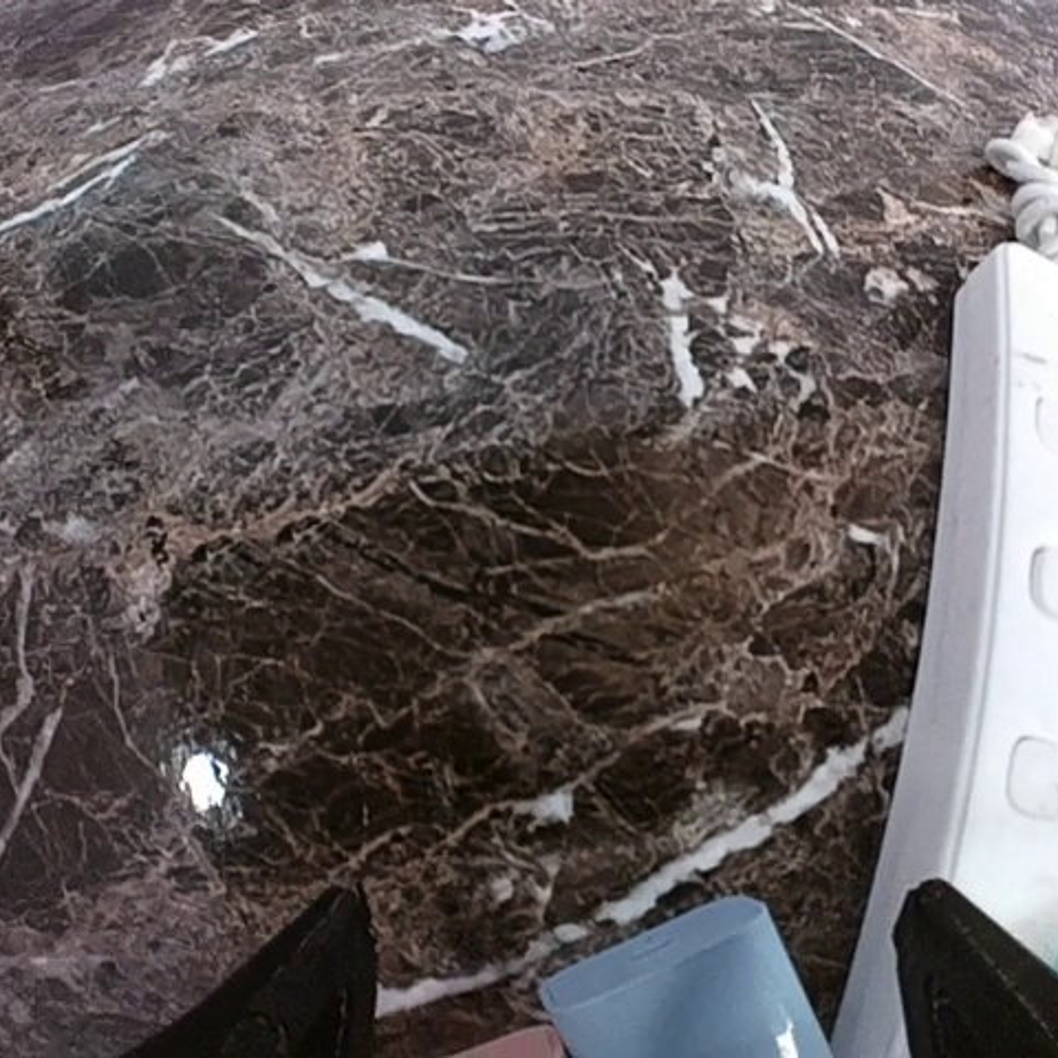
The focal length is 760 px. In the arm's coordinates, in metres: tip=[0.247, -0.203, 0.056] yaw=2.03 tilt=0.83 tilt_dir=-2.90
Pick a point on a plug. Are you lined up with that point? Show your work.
Plug: pixel (682, 995)
Spot straight below the gripper: (592, 901)
Error right in the picture ≈ 0.011 m
Error up in the picture ≈ -0.014 m
Picture right, in the arm's axes = (cos(yaw), sin(yaw)) = (cos(2.03), sin(2.03)) = (-0.443, 0.896)
Picture up, in the arm's axes = (-sin(yaw), cos(yaw)) = (-0.896, -0.443)
Move = error right × picture right + error up × picture up = 0.011 × (-0.443, 0.896) + (-0.014) × (-0.896, -0.443) = (0.008, 0.016) m
Goal = tip + move = (0.247, -0.203) + (0.008, 0.016) = (0.255, -0.187) m
Length of the move = √(0.008² + 0.016²) = 0.018 m
Lined up (within 0.02 m)? 0.018 < 0.02, so yes
